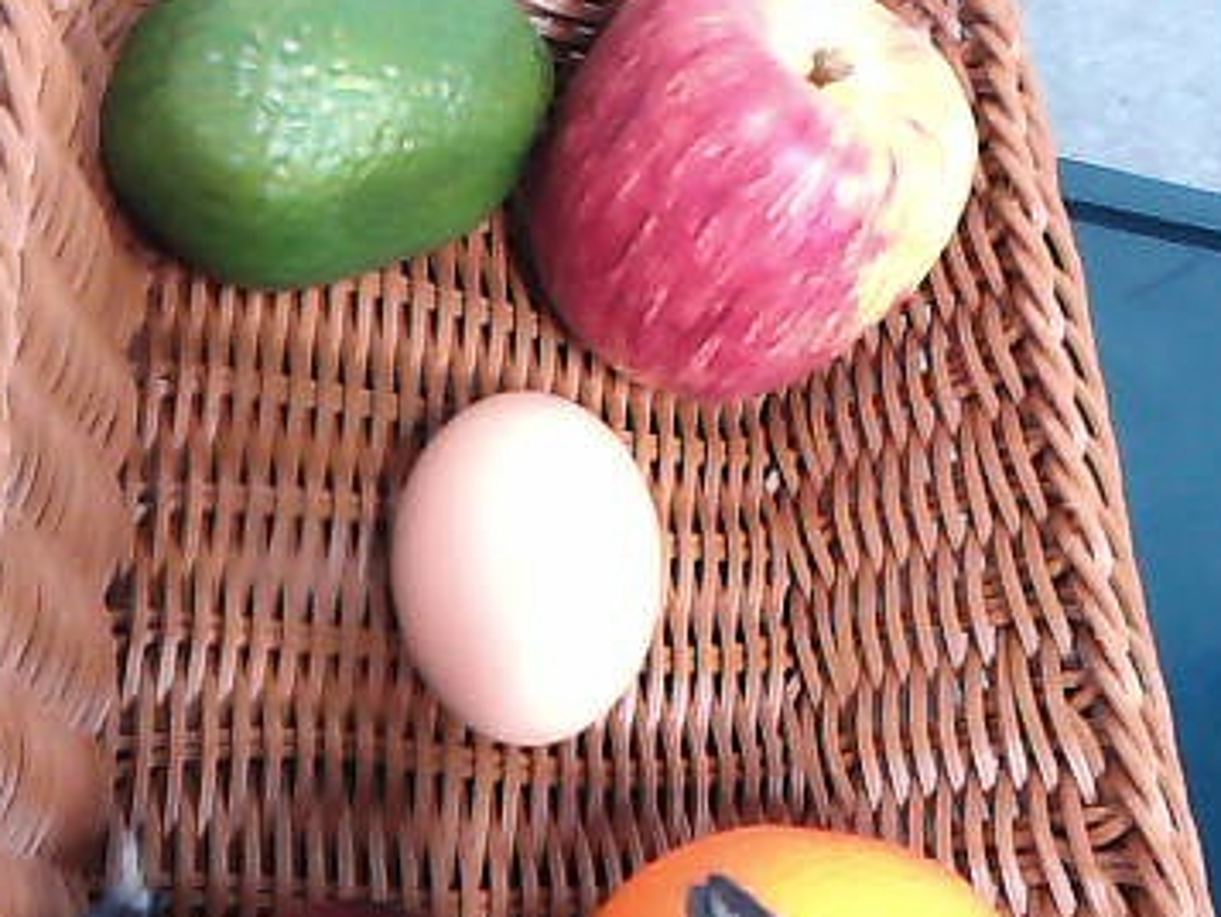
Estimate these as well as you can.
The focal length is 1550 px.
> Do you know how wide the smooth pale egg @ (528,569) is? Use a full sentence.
The width across the smooth pale egg @ (528,569) works out to 4.4 cm.
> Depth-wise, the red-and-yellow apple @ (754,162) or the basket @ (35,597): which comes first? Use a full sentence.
Between the red-and-yellow apple @ (754,162) and the basket @ (35,597), the one more in the foreground is the basket.
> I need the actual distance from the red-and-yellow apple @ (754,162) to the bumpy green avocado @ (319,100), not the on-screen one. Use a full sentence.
The distance from the red-and-yellow apple @ (754,162) to the bumpy green avocado @ (319,100) is 6.9 cm.
